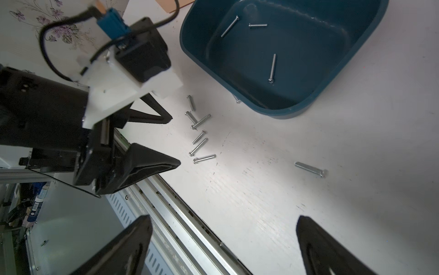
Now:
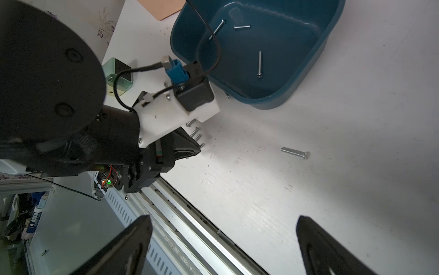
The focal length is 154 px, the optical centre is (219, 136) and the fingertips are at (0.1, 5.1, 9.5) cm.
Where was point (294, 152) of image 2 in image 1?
[310, 169]
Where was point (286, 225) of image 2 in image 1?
[296, 247]
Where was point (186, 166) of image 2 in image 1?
[190, 171]
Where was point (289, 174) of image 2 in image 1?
[303, 192]
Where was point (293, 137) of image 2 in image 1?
[309, 152]
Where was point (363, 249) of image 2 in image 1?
out of view
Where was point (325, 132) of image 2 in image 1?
[347, 150]
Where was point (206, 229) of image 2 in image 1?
[208, 239]
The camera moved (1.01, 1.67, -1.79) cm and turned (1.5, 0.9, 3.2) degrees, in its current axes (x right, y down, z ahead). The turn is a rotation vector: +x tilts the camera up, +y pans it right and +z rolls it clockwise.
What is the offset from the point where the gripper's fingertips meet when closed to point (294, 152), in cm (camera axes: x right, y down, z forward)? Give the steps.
Match in image 1: (310, 169)
Lens distortion: small, but non-square pixels can throw off triangulation
Depth by eye: about 21.4 cm
Right of the camera: about 10.3 cm
Down from the camera: about 2.1 cm
From the fingertips = (right, down, depth) - fingertips = (10.3, 2.1, 21.4) - (0.1, 5.1, 9.5) = (10.2, -3.0, 11.9) cm
Would the fingertips close on that exact spot? no
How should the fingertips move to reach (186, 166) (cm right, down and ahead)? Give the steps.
Match in image 1: (190, 171)
Lens distortion: small, but non-square pixels can throw off triangulation
Depth by eye: about 30.2 cm
Right of the camera: about -6.5 cm
Down from the camera: about 5.5 cm
From the fingertips = (right, down, depth) - fingertips = (-6.5, 5.5, 30.2) - (0.1, 5.1, 9.5) = (-6.6, 0.4, 20.7) cm
Would the fingertips close on that exact spot? no
